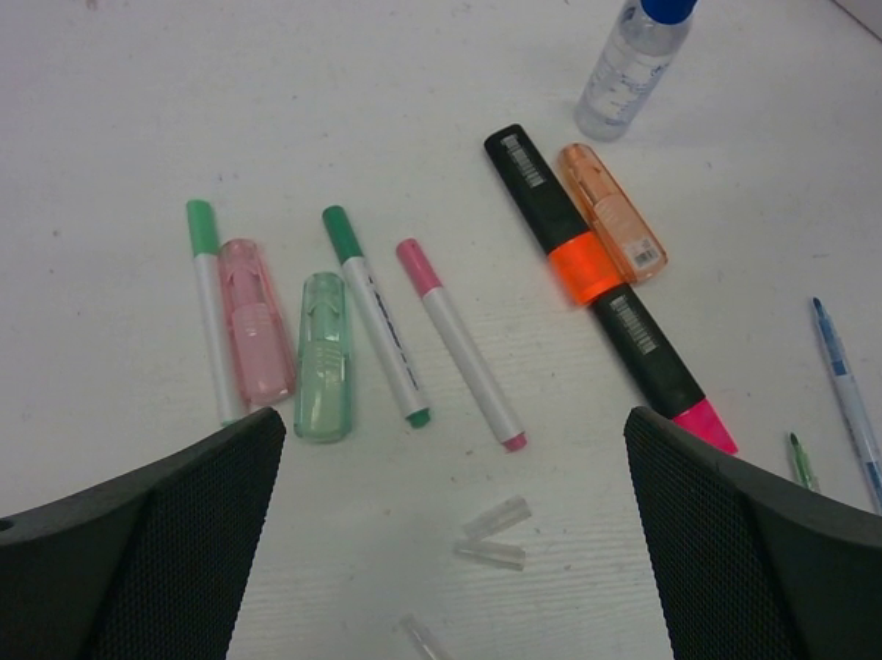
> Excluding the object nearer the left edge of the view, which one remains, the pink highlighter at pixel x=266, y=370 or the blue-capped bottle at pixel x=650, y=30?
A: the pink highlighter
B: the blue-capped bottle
B: the blue-capped bottle
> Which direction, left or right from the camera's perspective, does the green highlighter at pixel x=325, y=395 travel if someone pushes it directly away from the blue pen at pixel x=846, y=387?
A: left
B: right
A: left
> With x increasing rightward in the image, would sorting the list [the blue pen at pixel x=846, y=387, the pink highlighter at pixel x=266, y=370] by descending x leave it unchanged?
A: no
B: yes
B: yes
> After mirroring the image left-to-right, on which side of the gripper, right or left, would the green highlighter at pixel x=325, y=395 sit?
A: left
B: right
B: right
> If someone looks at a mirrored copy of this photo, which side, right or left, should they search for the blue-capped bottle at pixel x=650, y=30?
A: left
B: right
A: left
